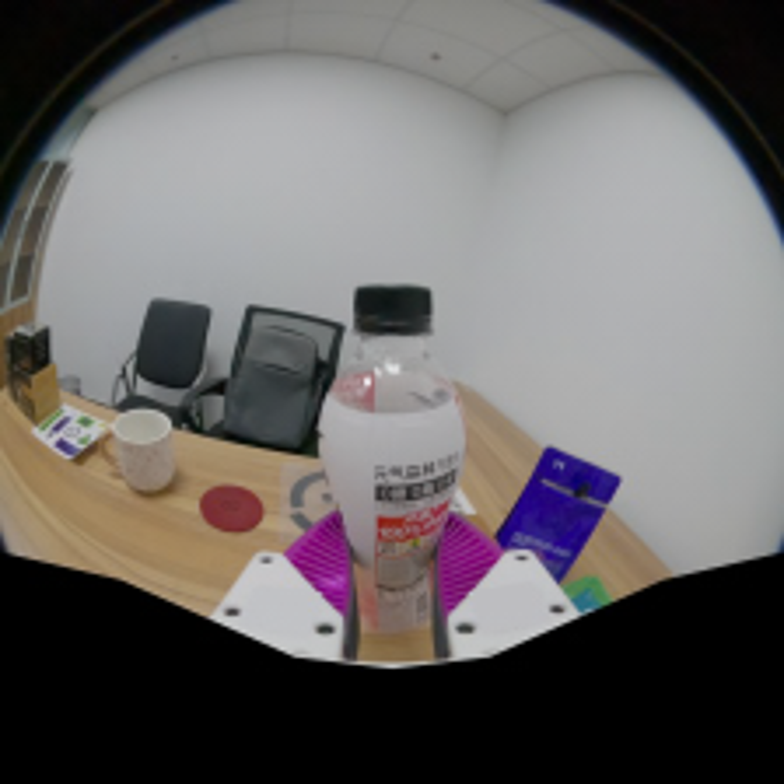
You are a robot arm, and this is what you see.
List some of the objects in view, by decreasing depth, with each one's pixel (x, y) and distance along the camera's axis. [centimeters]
black office chair: [169, 351], 108.5 cm
black office chair: [278, 383], 100.3 cm
red round coaster: [232, 509], 33.7 cm
blue package: [565, 498], 31.4 cm
green package: [586, 593], 28.1 cm
white mug: [145, 456], 26.3 cm

